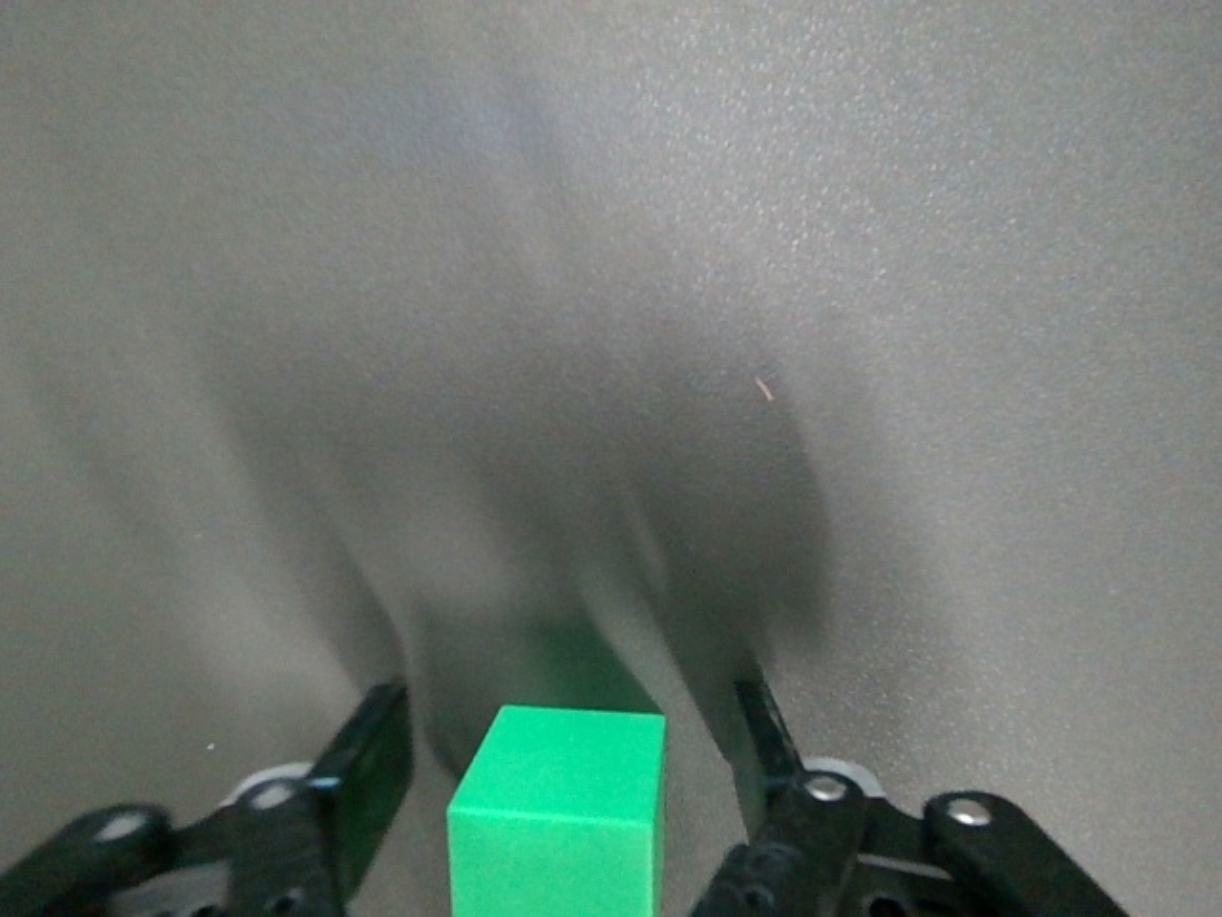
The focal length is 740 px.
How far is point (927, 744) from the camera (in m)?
0.145
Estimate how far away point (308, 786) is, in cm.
11.6
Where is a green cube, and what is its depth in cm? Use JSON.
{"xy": [558, 812], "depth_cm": 12.1}
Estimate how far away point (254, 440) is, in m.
0.149
